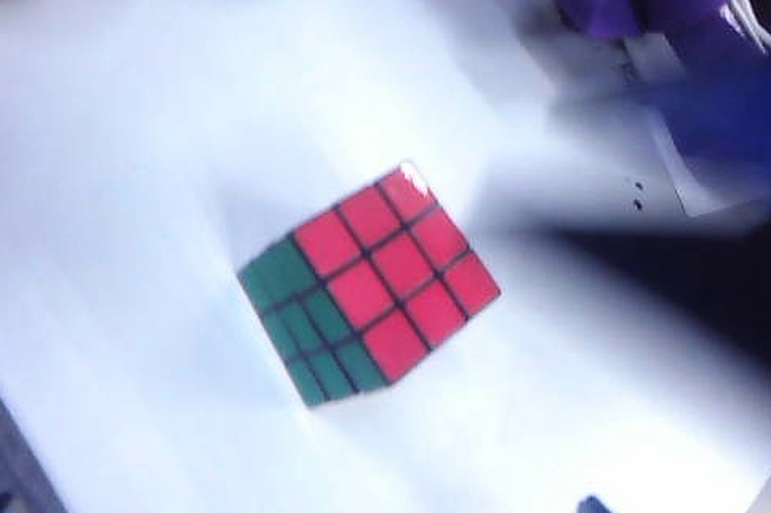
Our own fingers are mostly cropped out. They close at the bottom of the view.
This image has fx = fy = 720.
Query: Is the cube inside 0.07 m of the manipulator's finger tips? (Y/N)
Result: N
